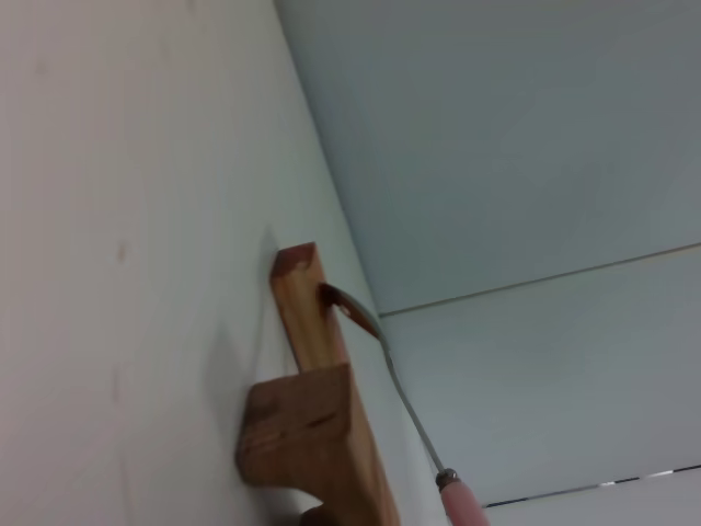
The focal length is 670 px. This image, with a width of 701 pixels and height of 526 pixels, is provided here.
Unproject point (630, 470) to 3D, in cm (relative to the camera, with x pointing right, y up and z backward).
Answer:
(37.1, -26.5, -87.0)

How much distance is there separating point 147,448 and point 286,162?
0.23 m

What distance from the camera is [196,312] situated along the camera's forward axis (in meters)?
0.16

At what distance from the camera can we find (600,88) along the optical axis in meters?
0.48

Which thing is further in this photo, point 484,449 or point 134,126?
point 484,449

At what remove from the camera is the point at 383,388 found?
53.3 centimetres

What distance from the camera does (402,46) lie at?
17.99 inches

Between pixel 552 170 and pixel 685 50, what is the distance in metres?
0.12

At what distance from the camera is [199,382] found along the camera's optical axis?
15.5cm

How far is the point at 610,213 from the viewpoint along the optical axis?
56.2 cm

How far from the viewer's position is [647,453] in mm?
844

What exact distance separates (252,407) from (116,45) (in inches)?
3.80

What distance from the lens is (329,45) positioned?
1.493 ft

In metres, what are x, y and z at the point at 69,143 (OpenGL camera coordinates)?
(-0.050, 0.022, -0.122)

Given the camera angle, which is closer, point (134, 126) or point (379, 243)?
point (134, 126)

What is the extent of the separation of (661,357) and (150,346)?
2.253ft

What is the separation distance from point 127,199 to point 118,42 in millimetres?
42

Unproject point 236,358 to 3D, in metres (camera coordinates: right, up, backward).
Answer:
(-0.030, -0.026, -0.185)

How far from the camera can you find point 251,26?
33.4 cm

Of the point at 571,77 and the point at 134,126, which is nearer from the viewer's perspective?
the point at 134,126

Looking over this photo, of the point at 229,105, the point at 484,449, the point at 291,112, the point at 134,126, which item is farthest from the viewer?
the point at 484,449

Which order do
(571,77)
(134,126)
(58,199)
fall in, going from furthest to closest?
(571,77), (134,126), (58,199)

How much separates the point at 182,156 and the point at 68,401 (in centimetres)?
9.4
